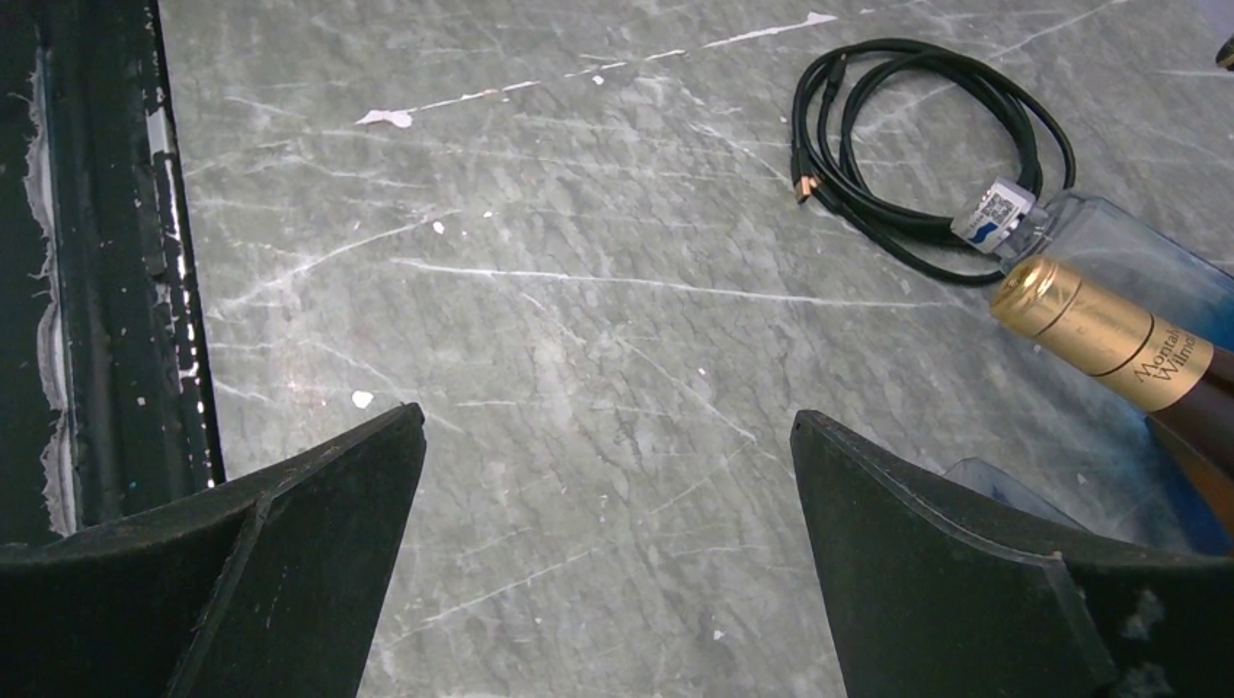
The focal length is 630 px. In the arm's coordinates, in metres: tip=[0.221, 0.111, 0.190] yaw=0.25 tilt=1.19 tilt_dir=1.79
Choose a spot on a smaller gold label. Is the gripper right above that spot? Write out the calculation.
Smaller gold label: at (1163, 370)
Going straight down, the gripper lands at: (592, 496)
Offset right in the picture: about 0.190 m
Offset up in the picture: about 0.030 m
Picture right, in the arm's axes = (cos(yaw), sin(yaw)) = (cos(0.25), sin(0.25)) = (0.969, 0.247)
Picture up, in the arm's axes = (-sin(yaw), cos(yaw)) = (-0.247, 0.969)
Move = offset right * picture right + offset up * picture up = 0.190 * (0.969, 0.247) + 0.030 * (-0.247, 0.969) = (0.177, 0.076) m
Goal = tip + move = (0.221, 0.111) + (0.177, 0.076) = (0.398, 0.187) m
Distance to move = sqrt(0.177^2 + 0.076^2) = 0.193 m
Lined up (within 0.02 m)? 0.193 >= 0.02, so no
